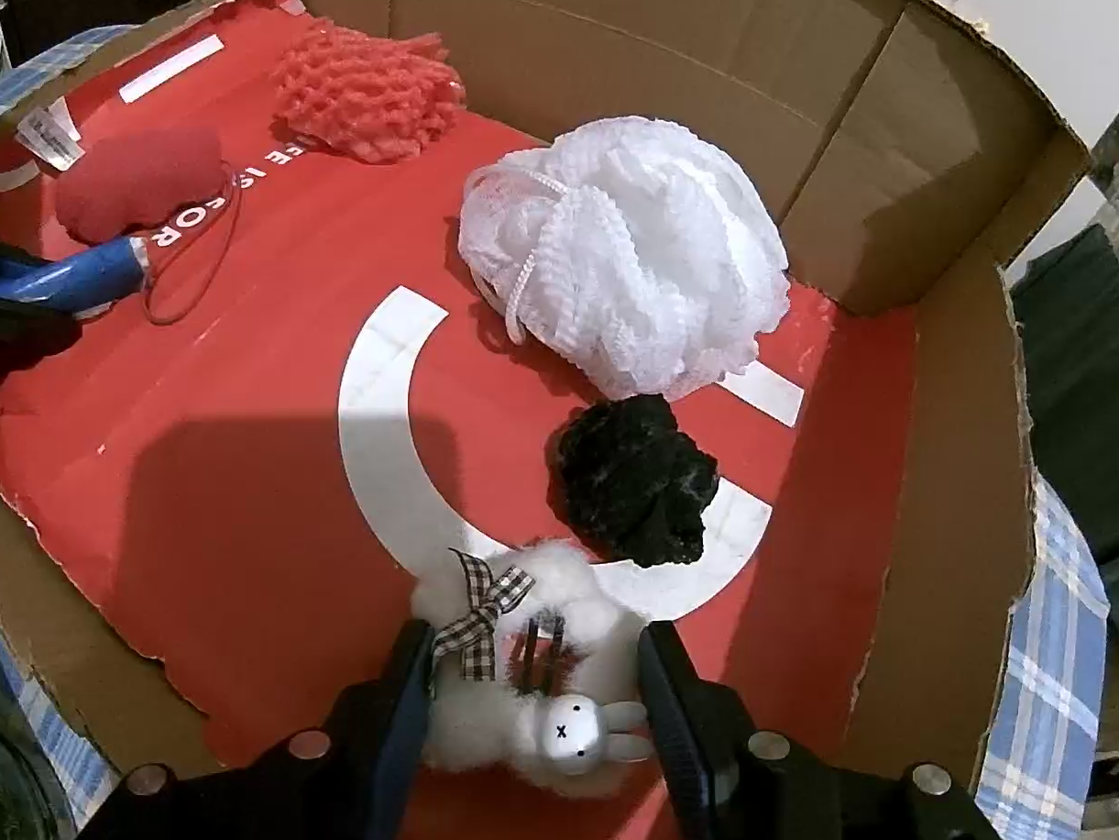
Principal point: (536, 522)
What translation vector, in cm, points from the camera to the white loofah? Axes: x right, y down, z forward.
2.4, -5.8, 13.0
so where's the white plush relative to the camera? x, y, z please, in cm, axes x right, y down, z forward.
-0.1, 4.0, 11.1
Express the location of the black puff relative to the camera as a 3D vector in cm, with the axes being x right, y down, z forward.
2.3, -0.2, 13.0
